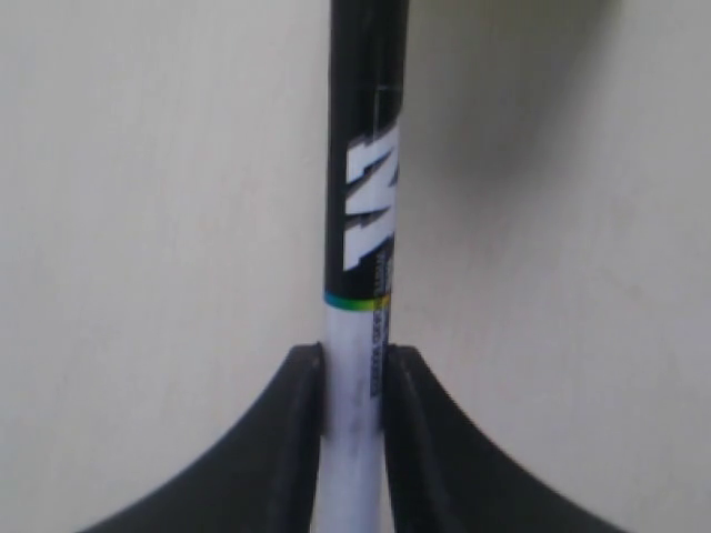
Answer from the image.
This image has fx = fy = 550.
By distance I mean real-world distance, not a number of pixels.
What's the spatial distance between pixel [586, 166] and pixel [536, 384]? 6.0 cm
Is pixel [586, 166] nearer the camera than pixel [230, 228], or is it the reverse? Pixel [586, 166]
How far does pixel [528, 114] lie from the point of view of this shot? 14.5 cm
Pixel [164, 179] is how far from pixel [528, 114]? 11.3 cm
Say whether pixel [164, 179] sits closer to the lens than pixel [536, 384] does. No
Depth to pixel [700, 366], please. 13.9 cm
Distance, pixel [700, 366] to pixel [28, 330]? 21.5 cm
